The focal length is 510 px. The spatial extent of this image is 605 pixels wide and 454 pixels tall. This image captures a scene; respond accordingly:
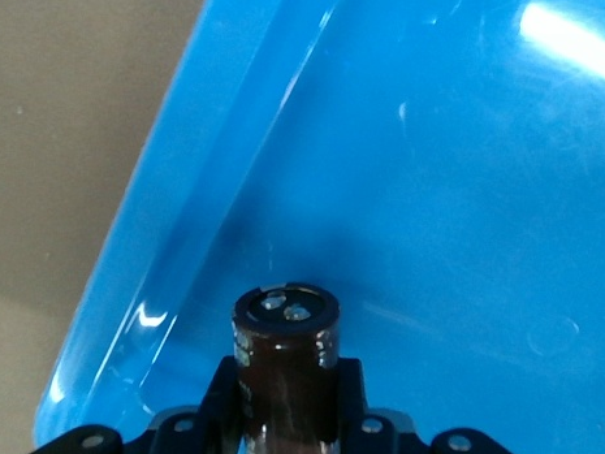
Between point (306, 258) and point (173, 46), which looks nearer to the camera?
point (173, 46)

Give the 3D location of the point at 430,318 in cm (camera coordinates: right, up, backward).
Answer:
(4.2, -3.0, -16.4)

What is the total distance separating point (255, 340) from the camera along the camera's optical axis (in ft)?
0.411

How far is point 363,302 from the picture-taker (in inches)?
6.46

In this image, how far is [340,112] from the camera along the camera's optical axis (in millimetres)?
138

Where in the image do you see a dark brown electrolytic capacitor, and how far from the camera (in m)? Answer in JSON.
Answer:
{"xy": [284, 337], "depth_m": 0.123}

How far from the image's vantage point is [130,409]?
0.180 meters

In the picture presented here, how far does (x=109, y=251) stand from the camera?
5.19 inches

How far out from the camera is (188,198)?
12.3 cm

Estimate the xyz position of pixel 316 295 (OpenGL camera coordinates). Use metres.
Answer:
(0.004, -0.019, -0.140)

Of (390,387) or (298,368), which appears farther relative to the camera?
(390,387)

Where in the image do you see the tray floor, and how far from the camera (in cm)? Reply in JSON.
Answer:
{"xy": [485, 156], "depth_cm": 13.9}

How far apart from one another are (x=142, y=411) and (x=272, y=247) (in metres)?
0.081

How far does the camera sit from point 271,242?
0.517 ft

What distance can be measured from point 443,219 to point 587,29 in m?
0.062

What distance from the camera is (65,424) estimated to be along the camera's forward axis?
0.521ft

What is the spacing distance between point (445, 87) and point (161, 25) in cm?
7.9

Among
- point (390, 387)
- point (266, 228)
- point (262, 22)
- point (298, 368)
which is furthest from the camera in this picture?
point (390, 387)

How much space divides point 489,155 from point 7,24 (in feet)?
0.460
